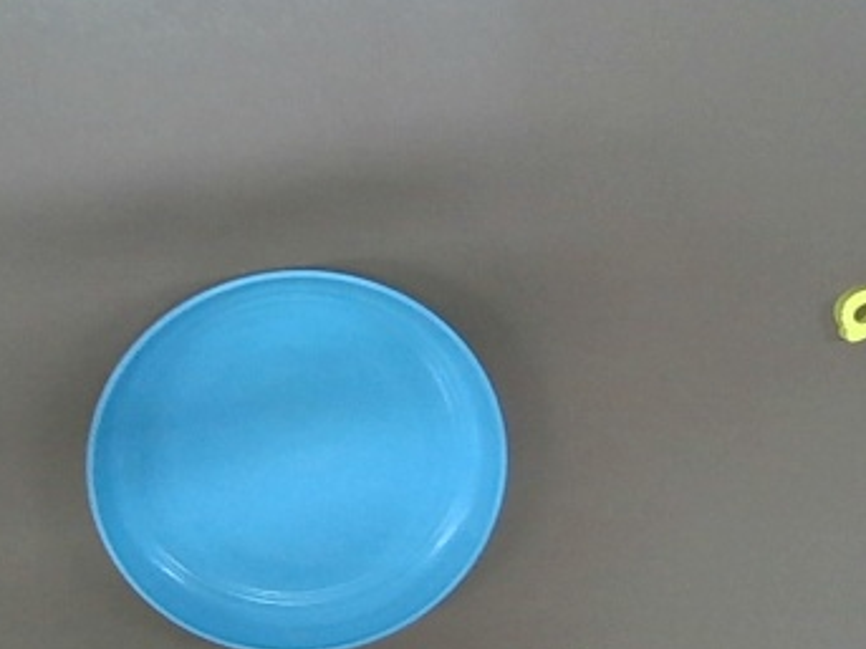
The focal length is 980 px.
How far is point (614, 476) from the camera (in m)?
0.50
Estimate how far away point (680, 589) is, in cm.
52.4
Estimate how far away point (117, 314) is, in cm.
46.1
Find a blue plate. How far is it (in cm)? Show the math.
Position in the image: (296, 453)
Opposite edges: (89, 463), (506, 463)
Size in pixels = 506 − 89 = 417 px
Actual size ≈ 19.8 cm
Distance from the camera = focal length × actual size ÷ size in pixels = 980 × 19.8 ÷ 417 = 46.5 cm
